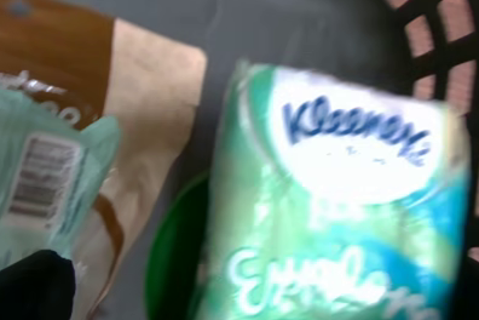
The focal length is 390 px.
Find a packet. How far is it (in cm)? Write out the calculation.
Pixel: (341, 170)
Opposite edges: (210, 204), (461, 243)
Size in pixels = √((461 − 210)² + (243 − 204)²) = 254 px
Physical size ≈ 5.1 cm
Distance = focal length × physical size ÷ size in pixels = 390 × 5.1 ÷ 254 = 7.8 cm
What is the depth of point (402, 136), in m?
0.078
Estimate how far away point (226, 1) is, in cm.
19.2
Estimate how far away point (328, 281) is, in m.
0.075
